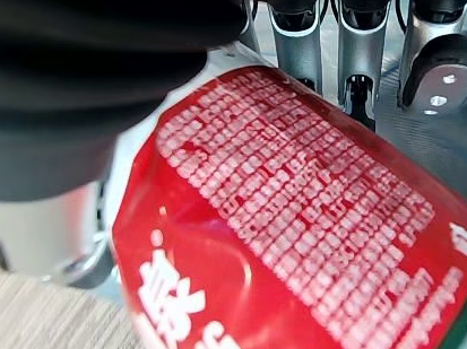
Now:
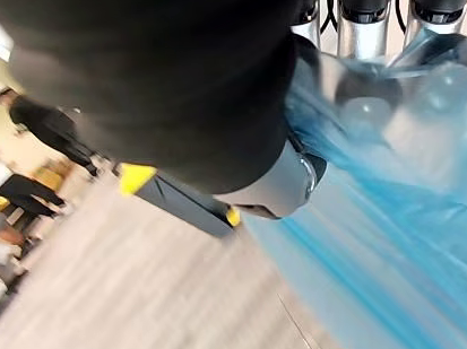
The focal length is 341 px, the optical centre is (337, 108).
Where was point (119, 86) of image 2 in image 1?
on the gripper
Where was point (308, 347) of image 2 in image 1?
hidden
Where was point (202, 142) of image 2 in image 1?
on the gripper
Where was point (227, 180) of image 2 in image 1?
on the gripper
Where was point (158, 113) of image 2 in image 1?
on the gripper
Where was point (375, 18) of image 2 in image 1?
on the gripper
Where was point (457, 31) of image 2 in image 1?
on the gripper
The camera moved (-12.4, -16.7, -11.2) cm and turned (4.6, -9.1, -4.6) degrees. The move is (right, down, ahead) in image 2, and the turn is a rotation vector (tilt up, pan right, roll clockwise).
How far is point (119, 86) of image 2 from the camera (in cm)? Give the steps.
Same point in image 1: it moves with the camera, so can't triangulate
Depth ~ 5.2 cm
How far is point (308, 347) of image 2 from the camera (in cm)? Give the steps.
Same point in image 1: hidden, so can't triangulate
Depth ~ 75.7 cm
